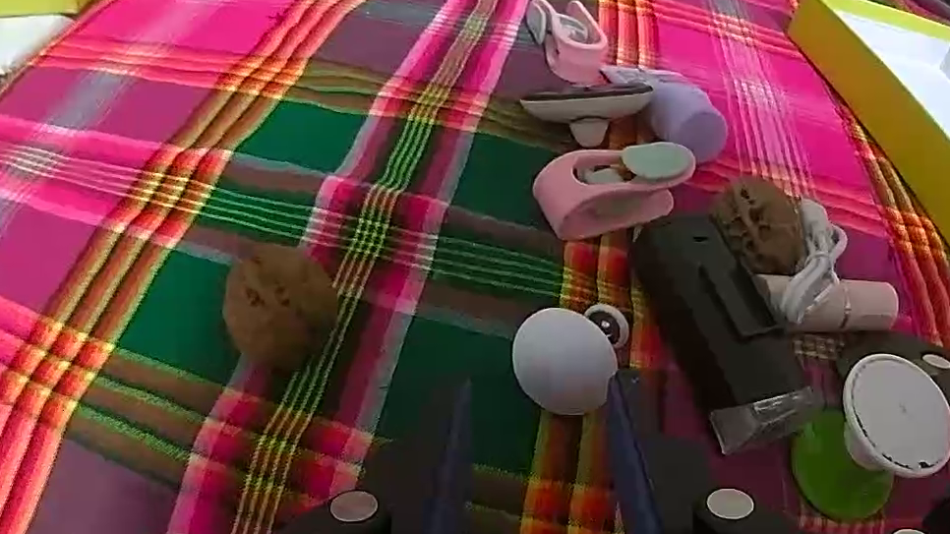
Set the gripper width for the pink clip at (594, 190): how wide is it (mm)? Digits only.
25
Range to the pink clip at (594, 190) (mm)? Digits only.
171
Give the depth of the plaid cloth at (64, 310) relative to the camera. I need it in mm. Digits only.
134
